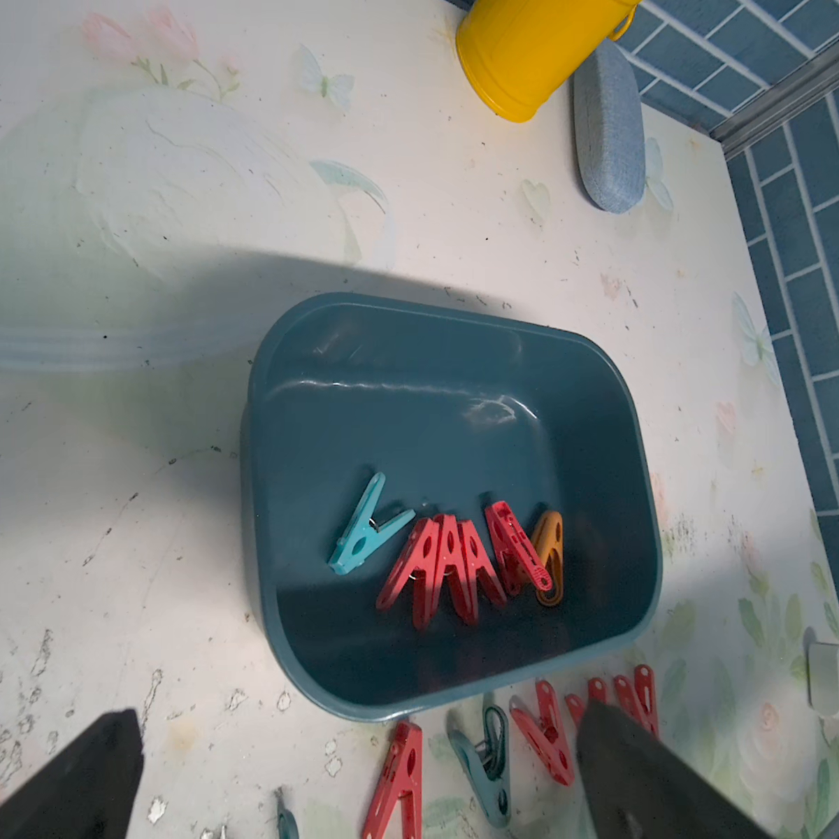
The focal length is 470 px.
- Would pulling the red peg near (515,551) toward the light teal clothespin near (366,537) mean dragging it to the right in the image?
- No.
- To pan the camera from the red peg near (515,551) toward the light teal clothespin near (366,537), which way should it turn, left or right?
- Left.
